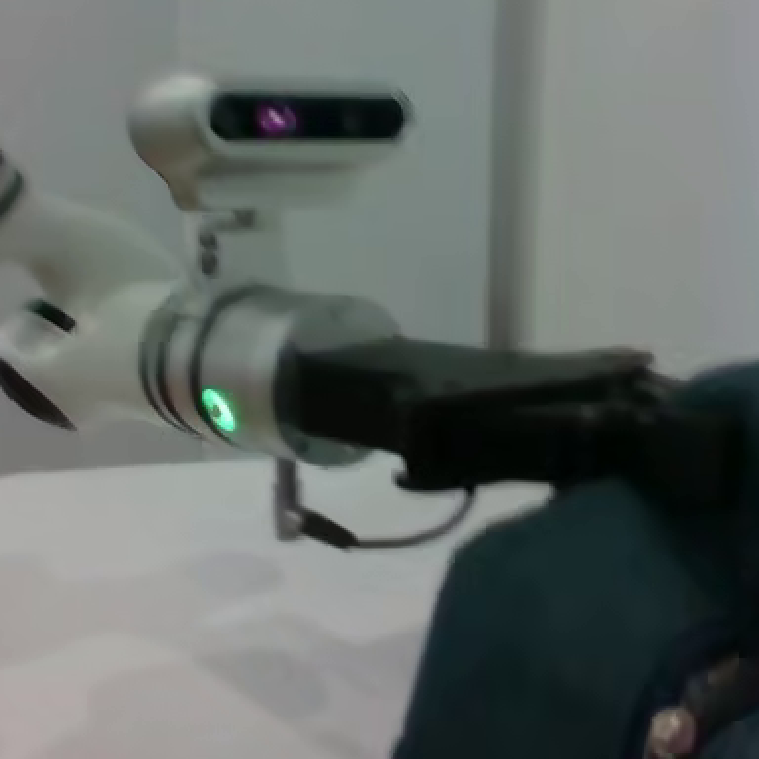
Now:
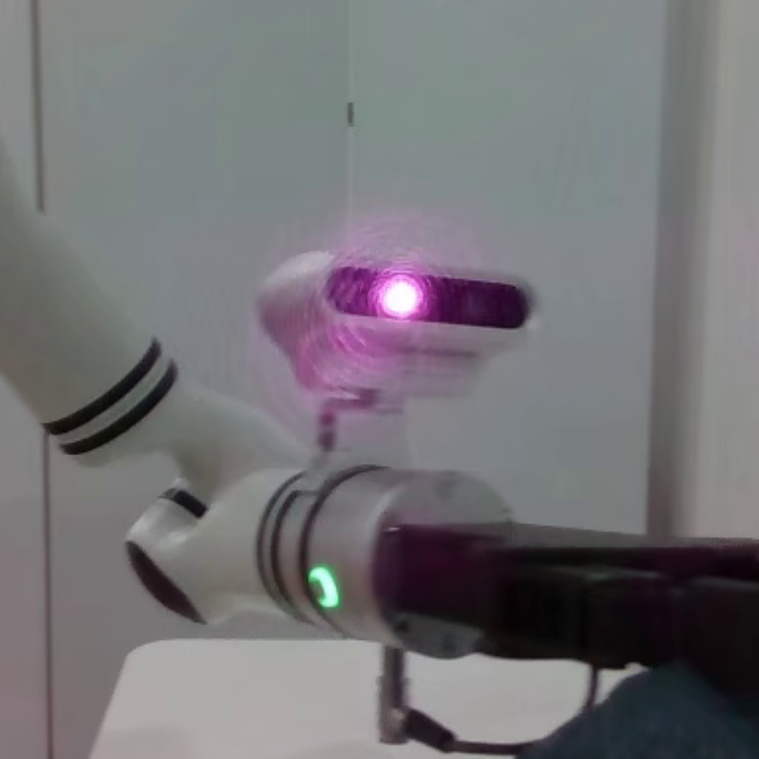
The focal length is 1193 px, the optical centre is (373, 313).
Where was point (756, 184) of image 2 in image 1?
[585, 12]
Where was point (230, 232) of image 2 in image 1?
[58, 73]
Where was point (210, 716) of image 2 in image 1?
[68, 542]
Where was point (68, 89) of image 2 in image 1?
out of view
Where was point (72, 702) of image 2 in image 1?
out of view
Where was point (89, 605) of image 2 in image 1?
out of view
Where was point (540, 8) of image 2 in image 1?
out of view
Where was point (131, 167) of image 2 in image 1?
out of view
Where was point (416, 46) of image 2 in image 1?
out of view
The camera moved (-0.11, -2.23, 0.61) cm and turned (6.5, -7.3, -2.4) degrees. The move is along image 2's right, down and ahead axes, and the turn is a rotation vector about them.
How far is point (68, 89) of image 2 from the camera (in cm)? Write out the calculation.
Match in image 1: out of view, so can't triangulate
Depth by eye ≈ 108.2 cm
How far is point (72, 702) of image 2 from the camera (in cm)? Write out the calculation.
Match in image 1: out of view, so can't triangulate
Depth by eye ≈ 119.6 cm
